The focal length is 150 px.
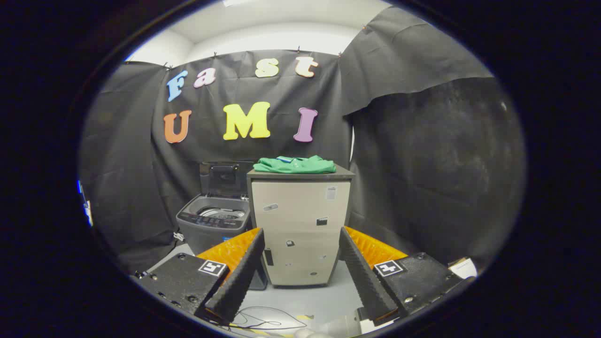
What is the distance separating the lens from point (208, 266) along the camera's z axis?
60mm

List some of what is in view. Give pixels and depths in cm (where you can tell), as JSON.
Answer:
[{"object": "white paper scrap", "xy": [464, 269]}, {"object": "folded green garment", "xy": [295, 165], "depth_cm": 59.0}, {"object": "thin cable", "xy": [263, 322]}, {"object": "beige cabinet", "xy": [300, 225], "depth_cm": 56.3}, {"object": "grey top-loading washing machine", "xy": [213, 220], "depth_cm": 53.4}]

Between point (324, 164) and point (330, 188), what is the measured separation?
10.7 cm

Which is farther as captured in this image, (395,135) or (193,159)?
(193,159)

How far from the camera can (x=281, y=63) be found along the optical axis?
0.931 m

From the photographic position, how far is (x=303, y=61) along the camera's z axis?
3.112 ft

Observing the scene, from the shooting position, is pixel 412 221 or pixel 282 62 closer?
pixel 412 221

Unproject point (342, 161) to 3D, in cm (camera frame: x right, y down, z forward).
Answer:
(28.8, -8.3, 112.1)

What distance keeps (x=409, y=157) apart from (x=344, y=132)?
601 millimetres

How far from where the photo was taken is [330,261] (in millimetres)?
637

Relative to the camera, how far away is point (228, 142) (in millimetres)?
1016

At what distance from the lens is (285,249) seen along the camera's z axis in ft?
1.914

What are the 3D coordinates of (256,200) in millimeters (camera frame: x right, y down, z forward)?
(-177, 122, 521)

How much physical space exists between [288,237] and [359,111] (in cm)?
99.6

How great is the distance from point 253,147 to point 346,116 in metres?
0.749

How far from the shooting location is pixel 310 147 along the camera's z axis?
1137mm

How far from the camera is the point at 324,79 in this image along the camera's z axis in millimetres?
1010

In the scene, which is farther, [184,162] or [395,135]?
[184,162]
